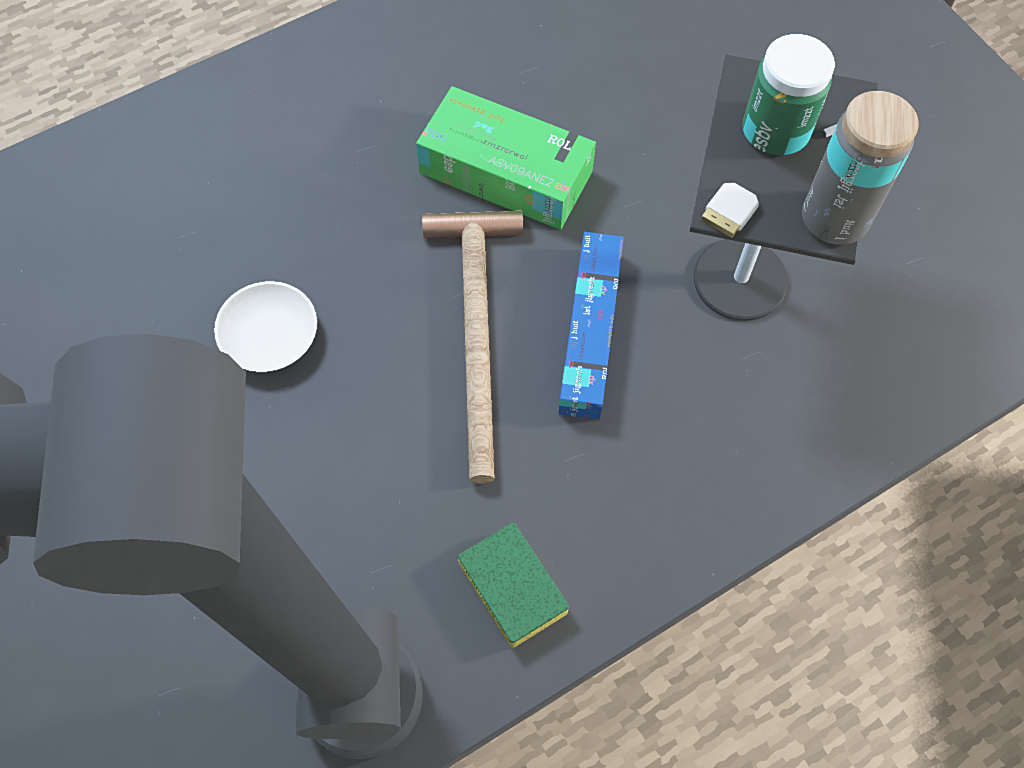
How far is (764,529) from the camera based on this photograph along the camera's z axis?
3.703 feet

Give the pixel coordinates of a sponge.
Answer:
(513,584)

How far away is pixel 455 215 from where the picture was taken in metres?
1.251

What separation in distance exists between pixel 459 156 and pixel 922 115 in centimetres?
55.6

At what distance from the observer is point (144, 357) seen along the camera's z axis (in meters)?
0.489

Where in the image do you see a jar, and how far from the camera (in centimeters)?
(859,166), 89.3 centimeters

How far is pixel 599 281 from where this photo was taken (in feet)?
3.945

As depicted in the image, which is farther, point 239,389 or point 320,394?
point 320,394

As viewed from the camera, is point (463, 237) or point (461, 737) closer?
point (461, 737)

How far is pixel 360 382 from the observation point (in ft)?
3.915

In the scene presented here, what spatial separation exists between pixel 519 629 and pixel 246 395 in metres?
0.379

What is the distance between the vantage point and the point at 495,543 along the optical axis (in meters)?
1.094

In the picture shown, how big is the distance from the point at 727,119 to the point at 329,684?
2.012ft

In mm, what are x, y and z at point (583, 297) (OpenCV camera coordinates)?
(75, -91, 1194)

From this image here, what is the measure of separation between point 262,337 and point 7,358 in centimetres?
26.9

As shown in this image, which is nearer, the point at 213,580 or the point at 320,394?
the point at 213,580

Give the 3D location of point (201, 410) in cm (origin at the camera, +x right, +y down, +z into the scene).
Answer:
(-13.4, 1.1, 49.3)

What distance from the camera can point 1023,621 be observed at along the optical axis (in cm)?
184.2

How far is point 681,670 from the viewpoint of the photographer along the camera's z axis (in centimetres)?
180.5
